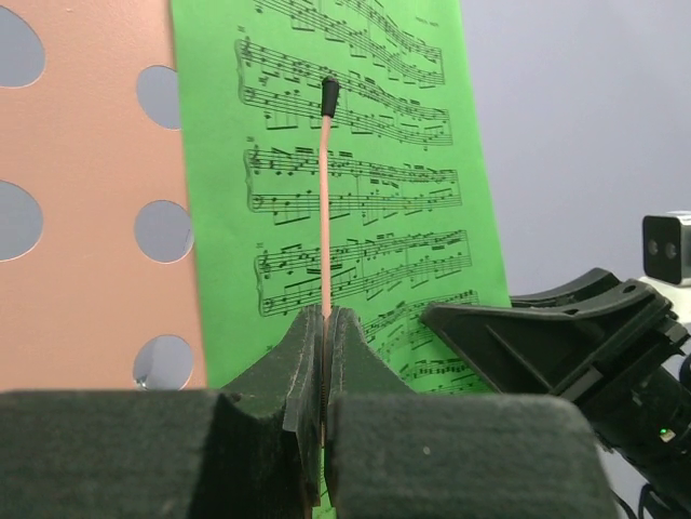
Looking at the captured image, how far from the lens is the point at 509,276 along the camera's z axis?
592 mm

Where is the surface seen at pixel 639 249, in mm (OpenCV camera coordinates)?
(364, -19, 524)

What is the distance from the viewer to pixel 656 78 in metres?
0.49

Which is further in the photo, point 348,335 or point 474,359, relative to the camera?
point 474,359

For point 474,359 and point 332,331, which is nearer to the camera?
point 332,331

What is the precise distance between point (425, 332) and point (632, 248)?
42.0 cm

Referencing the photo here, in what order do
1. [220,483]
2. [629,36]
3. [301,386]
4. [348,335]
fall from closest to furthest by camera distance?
1. [220,483]
2. [301,386]
3. [348,335]
4. [629,36]

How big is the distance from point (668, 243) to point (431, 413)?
297 mm

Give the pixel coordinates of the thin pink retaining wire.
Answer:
(325, 205)

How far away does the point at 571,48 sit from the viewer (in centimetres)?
52.2

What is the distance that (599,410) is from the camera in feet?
0.76

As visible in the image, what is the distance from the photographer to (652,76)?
493 millimetres

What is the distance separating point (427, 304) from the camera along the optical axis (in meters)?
0.25

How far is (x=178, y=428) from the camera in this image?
0.03 metres

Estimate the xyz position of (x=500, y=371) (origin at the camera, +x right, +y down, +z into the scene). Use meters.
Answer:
(0.087, 0.062, 0.244)

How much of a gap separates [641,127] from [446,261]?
0.41 metres

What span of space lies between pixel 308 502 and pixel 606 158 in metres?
0.58

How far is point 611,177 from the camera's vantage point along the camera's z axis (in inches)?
20.66
